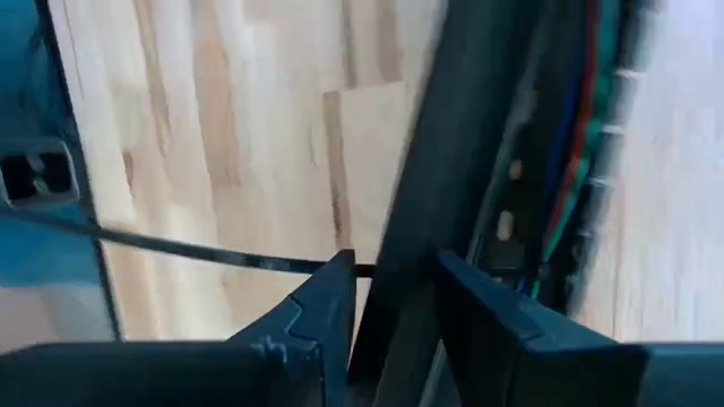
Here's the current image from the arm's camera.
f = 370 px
- Please tell me whether the surface at (653, 183) or the cover strip at (413, 242) is farther from the camera.
- the surface at (653, 183)
- Please tell me whether the surface at (671, 334) or the surface at (301, 256) is farther from the camera.
- the surface at (301, 256)
- Please tell me whether the surface at (353, 157) or the surface at (199, 191) is farther from the camera.
- the surface at (199, 191)
- Please tell me whether the surface at (307, 88) or the surface at (170, 265) is farther from the camera.
- the surface at (170, 265)
- Give an estimate of the distance between the surface at (671, 334) and the cover strip at (413, 242). Report lengths in cm.
- about 11.4 cm
- I need the actual distance from the surface at (653, 183) to the surface at (199, 191), not the on-screen one. Report lengths in cm.
- about 23.3 cm
- I need the actual distance from the surface at (170, 265) to the surface at (301, 256), not the on-screen one. Report lengths in cm.
- about 12.0 cm
